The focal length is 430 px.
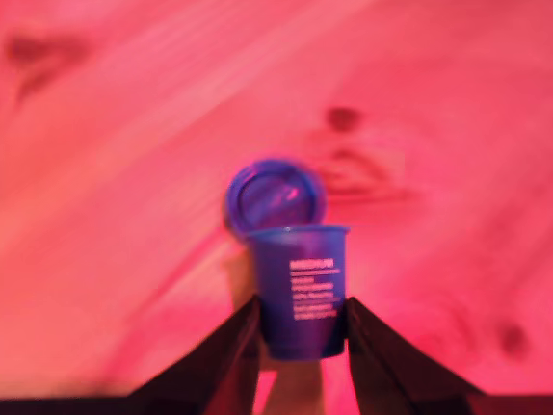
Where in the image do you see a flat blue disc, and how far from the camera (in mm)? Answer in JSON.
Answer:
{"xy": [274, 195], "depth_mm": 168}

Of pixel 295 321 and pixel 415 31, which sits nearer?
pixel 295 321

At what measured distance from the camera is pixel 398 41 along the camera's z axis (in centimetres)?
20.4

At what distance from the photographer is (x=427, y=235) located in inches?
6.77

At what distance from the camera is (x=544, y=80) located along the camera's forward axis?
0.209 m

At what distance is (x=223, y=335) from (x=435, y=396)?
49mm

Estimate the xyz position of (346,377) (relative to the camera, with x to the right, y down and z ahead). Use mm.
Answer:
(24, 59, 149)

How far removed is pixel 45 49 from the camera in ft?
0.583

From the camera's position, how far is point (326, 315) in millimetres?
116

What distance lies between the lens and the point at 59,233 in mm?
154

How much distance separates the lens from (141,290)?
151mm

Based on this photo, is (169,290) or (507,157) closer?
(169,290)

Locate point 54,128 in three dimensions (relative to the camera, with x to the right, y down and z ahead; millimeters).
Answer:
(-84, -30, 167)

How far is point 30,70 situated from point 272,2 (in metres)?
0.107

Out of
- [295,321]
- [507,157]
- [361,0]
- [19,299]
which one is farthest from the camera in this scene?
[361,0]

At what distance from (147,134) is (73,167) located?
29 millimetres

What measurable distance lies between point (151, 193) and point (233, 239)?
35 mm

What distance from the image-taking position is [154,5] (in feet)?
0.631

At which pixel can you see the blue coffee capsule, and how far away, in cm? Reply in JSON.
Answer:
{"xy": [298, 289], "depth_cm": 11.5}
